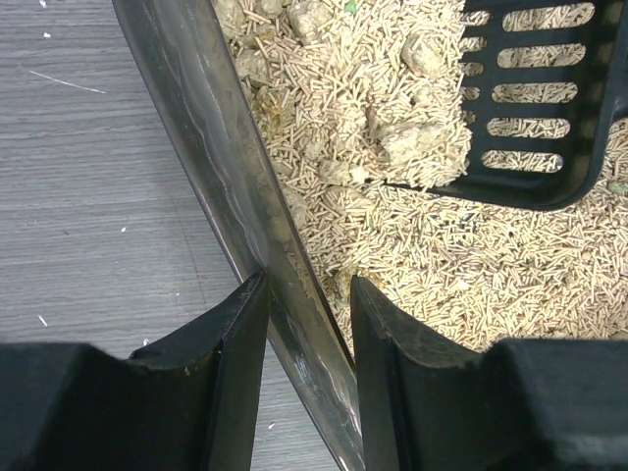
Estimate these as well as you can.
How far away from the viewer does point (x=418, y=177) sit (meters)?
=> Approximately 0.190 meters.
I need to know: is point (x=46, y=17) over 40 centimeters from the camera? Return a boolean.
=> False
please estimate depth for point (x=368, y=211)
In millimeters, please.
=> Approximately 192 millimeters.
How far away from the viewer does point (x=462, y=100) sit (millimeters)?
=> Approximately 187 millimeters.
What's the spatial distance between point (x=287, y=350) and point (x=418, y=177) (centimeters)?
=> Approximately 10.7 centimeters.
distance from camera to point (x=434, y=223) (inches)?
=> Approximately 7.8 inches.
